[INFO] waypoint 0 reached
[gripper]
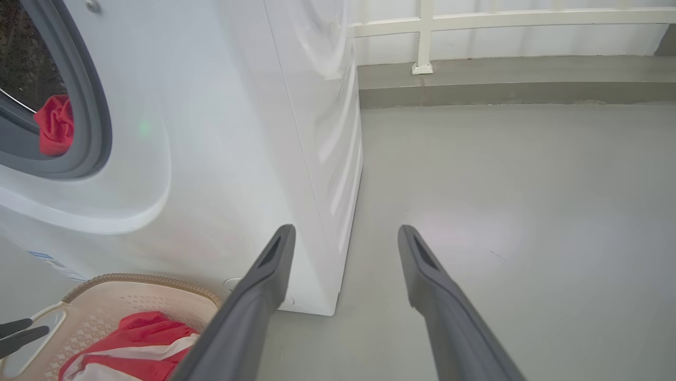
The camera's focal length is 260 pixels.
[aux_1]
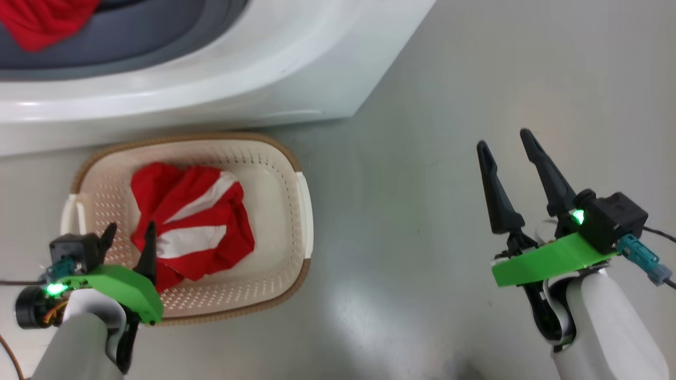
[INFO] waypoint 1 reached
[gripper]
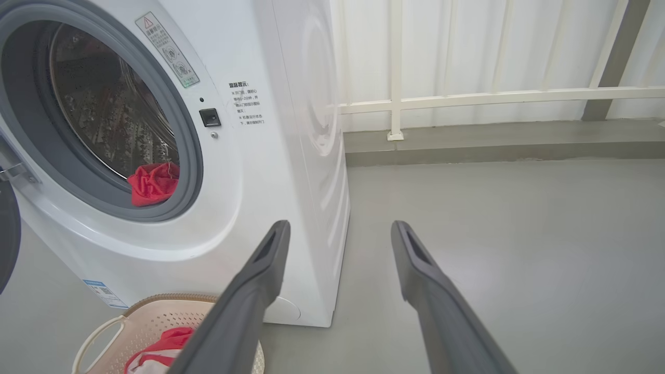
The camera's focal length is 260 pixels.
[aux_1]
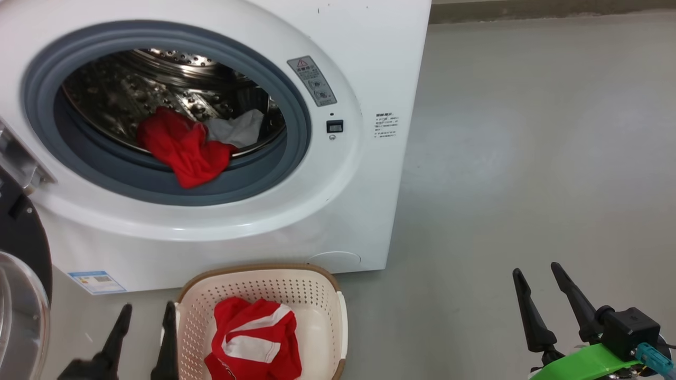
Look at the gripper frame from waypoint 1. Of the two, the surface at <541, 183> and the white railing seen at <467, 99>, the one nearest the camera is the surface at <541, 183>.
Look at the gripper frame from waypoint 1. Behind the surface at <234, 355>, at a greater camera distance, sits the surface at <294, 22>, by 279 mm.
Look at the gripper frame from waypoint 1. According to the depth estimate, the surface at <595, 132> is 1052 mm from the camera.
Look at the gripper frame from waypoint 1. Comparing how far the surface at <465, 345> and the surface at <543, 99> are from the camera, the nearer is the surface at <465, 345>.
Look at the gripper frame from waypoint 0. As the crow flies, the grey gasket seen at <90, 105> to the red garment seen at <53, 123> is 172 mm.
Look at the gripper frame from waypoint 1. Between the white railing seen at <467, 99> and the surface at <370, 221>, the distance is 762 mm.
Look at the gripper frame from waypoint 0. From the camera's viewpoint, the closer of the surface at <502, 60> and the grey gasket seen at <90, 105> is the grey gasket seen at <90, 105>.
